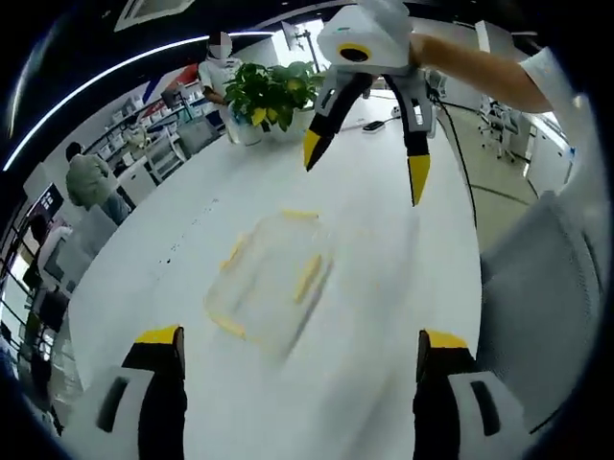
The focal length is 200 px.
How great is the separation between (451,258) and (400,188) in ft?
0.638

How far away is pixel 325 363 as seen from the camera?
208 mm

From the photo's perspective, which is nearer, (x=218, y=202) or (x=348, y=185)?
(x=348, y=185)

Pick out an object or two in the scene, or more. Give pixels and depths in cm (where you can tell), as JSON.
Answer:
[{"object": "clear plastic food container", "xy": [271, 278]}, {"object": "potted plant", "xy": [271, 93], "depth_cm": 52.2}, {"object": "white table", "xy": [384, 240], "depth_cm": 31.4}]

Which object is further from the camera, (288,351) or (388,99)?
(388,99)

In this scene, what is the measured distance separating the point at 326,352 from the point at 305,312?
6.3 centimetres

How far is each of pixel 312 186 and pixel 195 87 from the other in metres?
4.981

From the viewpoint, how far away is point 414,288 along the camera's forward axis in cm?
24.5

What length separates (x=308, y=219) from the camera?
1.254 ft

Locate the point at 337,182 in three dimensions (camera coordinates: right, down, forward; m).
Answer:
(0.075, -0.125, 0.449)

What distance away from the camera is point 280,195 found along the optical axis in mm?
459

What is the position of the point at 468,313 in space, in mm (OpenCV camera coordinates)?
(225, 105, 195)

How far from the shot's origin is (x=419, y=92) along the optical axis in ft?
0.421

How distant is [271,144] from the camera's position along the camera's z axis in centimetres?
73.3

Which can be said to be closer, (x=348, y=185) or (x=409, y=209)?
(x=409, y=209)

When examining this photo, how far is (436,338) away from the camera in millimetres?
74

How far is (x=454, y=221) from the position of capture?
0.990ft

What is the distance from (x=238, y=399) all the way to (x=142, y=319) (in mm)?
275
